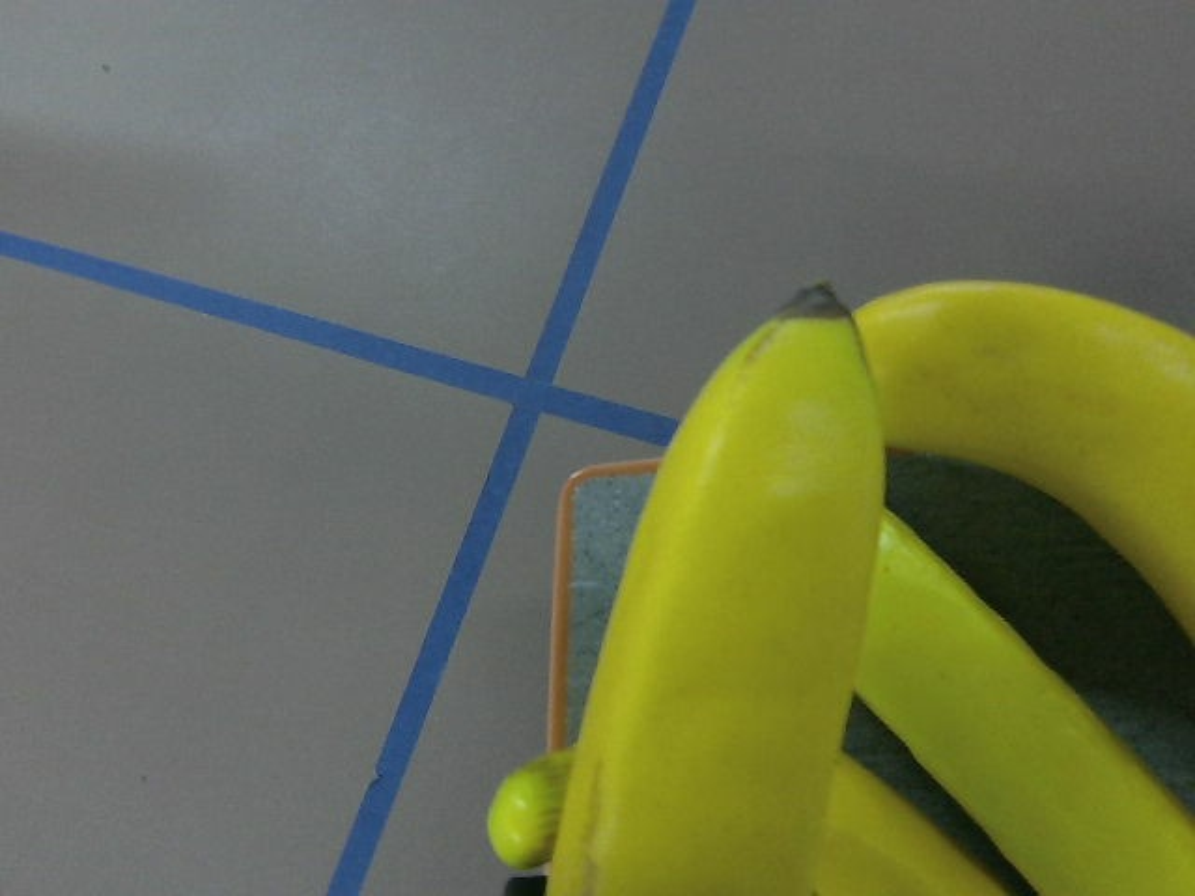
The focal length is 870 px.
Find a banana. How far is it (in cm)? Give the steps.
Location: (719, 695)
Edge pixels: (623, 579), (863, 627)
Apparent size = √((863 - 623)² + (627 - 579)²) = 245 px
Actual size ≈ 3.1 cm
Distance from the camera = focal length · actual size / apparent size = 870 · 3.1 / 245 = 11.0 cm
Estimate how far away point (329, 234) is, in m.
0.333
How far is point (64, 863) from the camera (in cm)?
29.0
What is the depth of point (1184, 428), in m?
0.160
